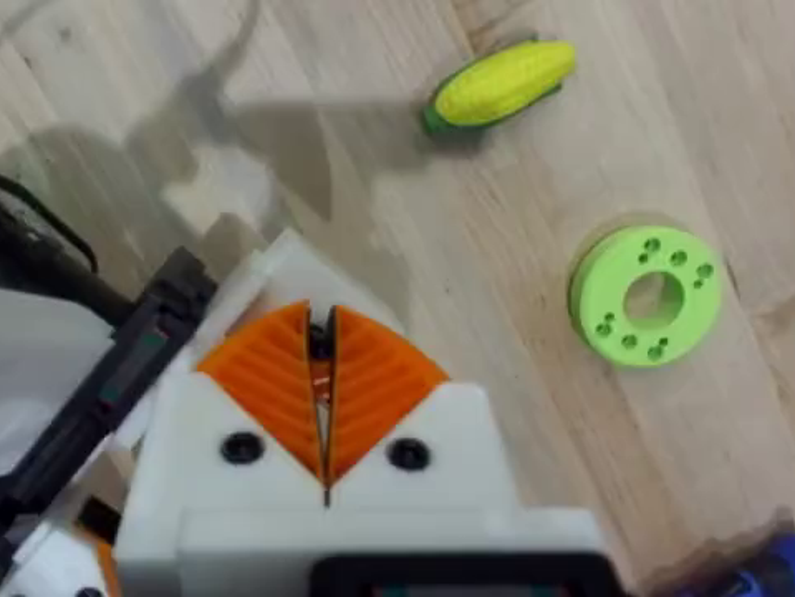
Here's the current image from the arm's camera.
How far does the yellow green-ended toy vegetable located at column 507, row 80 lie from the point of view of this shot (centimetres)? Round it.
33 cm.
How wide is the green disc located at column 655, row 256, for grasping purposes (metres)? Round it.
0.09 m.
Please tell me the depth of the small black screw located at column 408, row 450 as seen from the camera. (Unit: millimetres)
125 mm.
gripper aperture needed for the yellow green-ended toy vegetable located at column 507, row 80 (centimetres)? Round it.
4 cm.
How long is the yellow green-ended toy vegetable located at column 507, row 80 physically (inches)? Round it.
3 in.
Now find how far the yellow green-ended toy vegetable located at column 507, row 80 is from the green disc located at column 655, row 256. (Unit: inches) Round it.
6 in.
